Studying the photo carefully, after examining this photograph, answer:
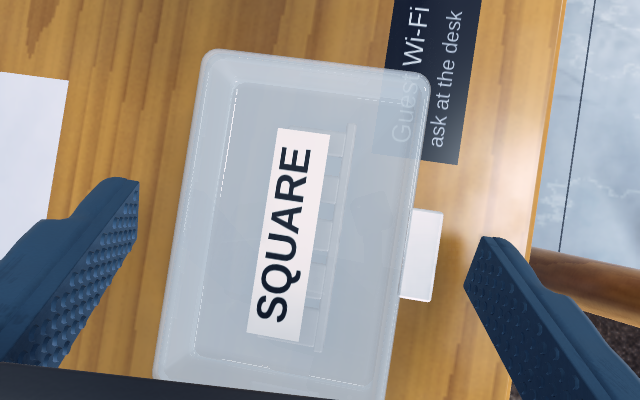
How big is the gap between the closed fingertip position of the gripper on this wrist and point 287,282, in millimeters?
22

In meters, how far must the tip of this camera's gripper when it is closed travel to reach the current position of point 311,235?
0.011

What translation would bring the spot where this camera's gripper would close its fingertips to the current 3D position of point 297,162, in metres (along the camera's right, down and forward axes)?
(-0.005, -0.024, 0.013)

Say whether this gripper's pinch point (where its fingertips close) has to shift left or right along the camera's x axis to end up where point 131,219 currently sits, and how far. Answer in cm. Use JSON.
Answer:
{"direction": "left", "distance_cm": 5.0}

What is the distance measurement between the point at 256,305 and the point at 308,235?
0.097ft

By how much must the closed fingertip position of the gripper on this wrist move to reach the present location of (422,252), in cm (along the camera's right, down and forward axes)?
(3.6, 0.6, 0.8)

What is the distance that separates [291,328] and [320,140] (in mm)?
64

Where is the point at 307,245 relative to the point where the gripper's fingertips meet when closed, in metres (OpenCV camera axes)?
(-0.002, 0.004, 0.011)

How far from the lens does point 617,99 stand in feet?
2.957

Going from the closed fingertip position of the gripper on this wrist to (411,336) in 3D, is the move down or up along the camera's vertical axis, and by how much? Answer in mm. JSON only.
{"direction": "down", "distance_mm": 42}

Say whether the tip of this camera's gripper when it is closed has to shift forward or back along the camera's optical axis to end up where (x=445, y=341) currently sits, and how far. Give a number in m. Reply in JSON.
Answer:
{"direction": "forward", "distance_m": 0.038}

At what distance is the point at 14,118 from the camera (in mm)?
211

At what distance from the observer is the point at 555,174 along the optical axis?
2.978ft

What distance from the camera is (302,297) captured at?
0.163m

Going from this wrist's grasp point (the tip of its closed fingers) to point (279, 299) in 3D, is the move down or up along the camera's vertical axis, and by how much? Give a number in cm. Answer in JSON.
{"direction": "down", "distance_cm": 2.2}

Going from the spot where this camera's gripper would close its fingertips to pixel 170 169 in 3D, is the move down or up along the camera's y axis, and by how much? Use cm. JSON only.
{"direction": "up", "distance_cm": 2.4}

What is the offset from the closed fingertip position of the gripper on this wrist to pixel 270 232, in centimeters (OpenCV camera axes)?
(-1.4, 0.0, 1.3)

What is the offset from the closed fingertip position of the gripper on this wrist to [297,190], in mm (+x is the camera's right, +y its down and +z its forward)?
(-5, -15, 12)

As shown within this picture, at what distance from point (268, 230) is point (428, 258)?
54 millimetres

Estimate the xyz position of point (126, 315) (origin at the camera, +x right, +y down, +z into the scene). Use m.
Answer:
(-0.081, 0.048, 0.203)
